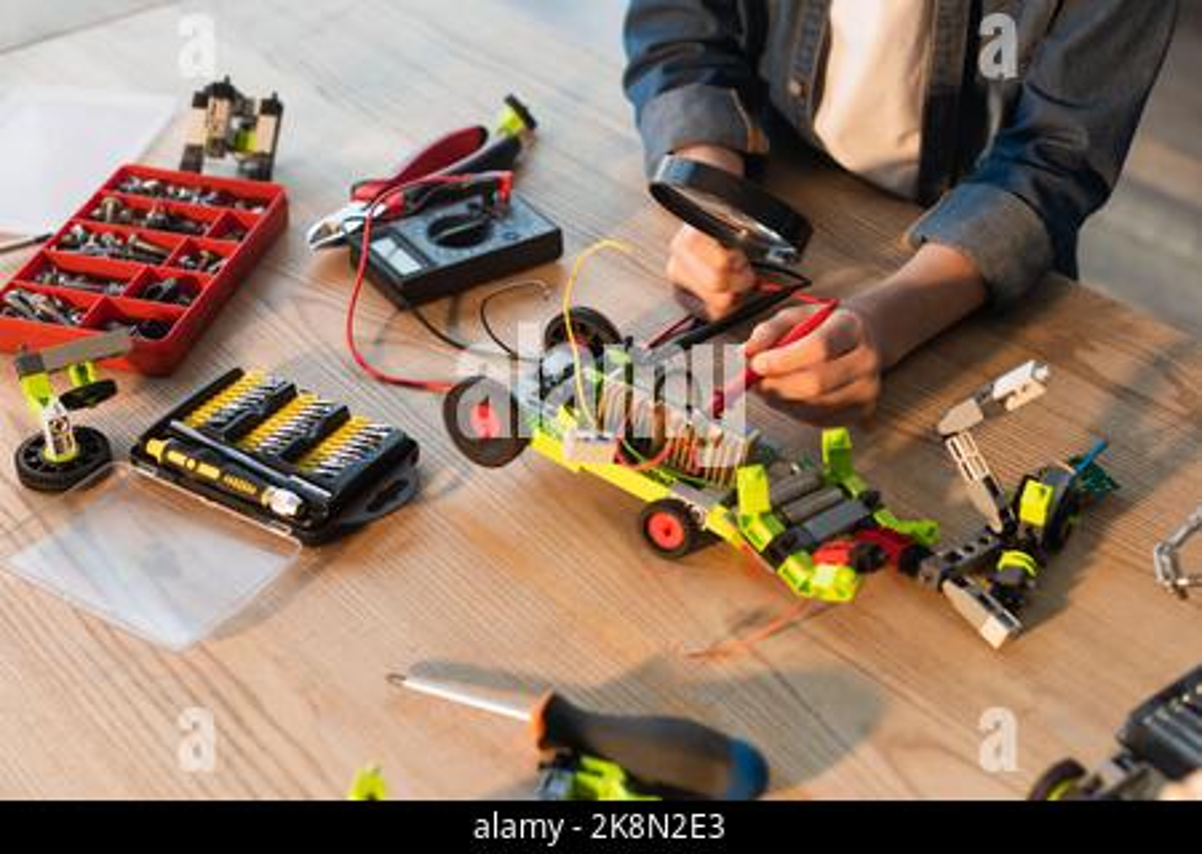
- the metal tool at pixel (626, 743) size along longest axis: 18.5 cm.
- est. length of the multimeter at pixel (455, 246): 13.3 cm.
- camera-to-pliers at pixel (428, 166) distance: 135.1 cm.
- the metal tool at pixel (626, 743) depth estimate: 94.4 cm.
